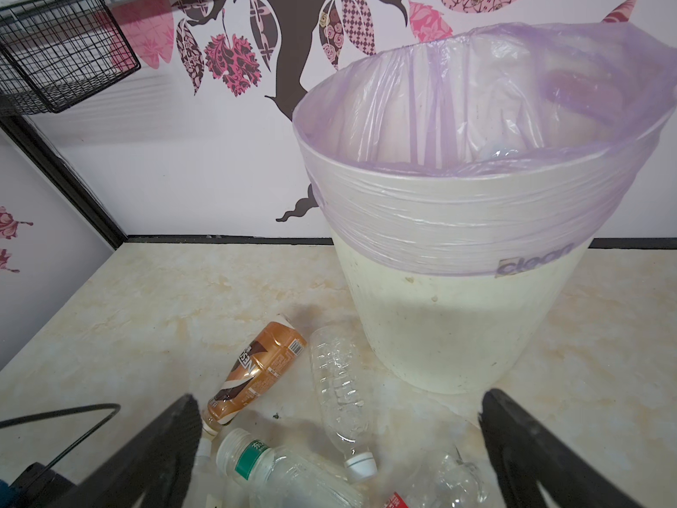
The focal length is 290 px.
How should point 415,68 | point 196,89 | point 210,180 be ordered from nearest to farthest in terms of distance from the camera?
1. point 415,68
2. point 196,89
3. point 210,180

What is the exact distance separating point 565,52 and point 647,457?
1.194 ft

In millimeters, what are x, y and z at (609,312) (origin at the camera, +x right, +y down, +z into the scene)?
(355, 71, 383)

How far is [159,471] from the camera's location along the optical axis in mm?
78

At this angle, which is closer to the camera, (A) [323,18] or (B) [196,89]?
(A) [323,18]

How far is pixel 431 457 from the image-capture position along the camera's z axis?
321mm

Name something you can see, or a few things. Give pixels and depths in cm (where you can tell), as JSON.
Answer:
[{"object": "bin", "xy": [454, 309], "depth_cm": 22.1}, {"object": "black wire basket", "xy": [39, 62]}]

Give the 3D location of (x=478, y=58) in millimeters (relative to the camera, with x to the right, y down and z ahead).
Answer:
(152, -199, 305)

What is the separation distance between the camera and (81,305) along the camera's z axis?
0.593m

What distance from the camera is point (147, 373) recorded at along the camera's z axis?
45.9 cm

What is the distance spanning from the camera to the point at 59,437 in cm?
41.8

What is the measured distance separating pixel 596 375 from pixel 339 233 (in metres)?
0.347

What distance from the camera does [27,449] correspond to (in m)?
0.416

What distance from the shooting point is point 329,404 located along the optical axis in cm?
37.7

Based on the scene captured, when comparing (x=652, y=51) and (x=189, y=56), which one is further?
(x=189, y=56)

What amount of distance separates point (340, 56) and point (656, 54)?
1.079 feet

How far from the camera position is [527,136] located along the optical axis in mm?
310

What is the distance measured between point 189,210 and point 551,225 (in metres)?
0.682
